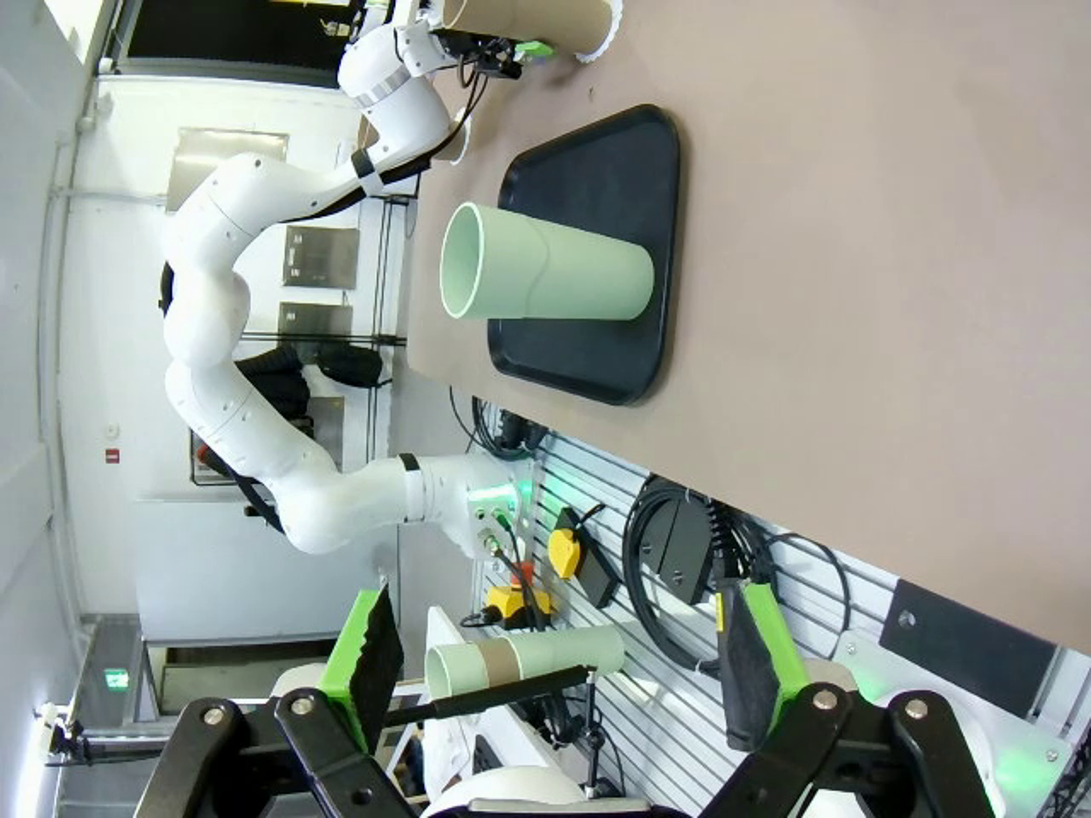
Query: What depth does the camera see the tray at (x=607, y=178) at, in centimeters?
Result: It's roughly 55 centimeters from the lens.
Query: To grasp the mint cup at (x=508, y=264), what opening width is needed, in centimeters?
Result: That'd be about 7 centimeters.
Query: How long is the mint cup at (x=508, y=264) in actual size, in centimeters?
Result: Somewhere around 17 centimeters.
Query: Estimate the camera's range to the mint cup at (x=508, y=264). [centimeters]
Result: About 42 centimeters from the camera.
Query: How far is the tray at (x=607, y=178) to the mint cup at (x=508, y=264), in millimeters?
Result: Just about 196 millimeters.
